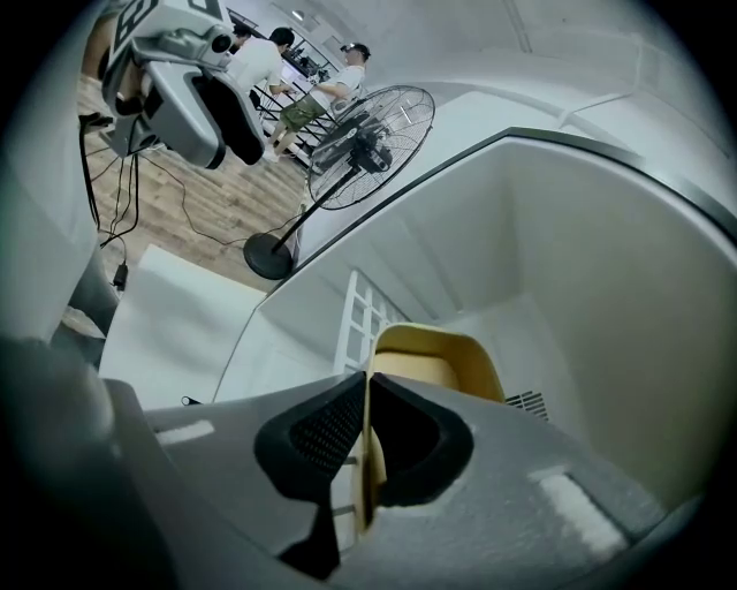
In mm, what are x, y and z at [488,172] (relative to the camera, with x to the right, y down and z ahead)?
(102, -100, 114)

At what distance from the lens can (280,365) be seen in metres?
0.276

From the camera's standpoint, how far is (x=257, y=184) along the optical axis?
131.5cm

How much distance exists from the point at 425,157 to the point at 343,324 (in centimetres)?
124.2

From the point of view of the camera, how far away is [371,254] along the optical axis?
0.601ft

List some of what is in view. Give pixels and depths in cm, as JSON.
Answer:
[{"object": "container", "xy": [443, 363], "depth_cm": 14.7}]

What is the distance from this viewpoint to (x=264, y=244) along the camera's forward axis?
1158mm

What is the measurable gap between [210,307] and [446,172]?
393 millimetres

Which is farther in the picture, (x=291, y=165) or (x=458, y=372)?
(x=291, y=165)

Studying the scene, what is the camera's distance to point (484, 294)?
0.694 feet

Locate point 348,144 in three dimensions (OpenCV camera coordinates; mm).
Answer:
(-102, -717, 712)

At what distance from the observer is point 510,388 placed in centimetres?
15.1

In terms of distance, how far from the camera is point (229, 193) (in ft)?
3.462

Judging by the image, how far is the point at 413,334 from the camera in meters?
0.137

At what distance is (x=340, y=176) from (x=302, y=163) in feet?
5.966

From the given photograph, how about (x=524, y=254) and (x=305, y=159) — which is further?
(x=305, y=159)

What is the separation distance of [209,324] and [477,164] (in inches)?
16.57

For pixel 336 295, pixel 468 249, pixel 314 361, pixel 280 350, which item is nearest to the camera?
pixel 468 249
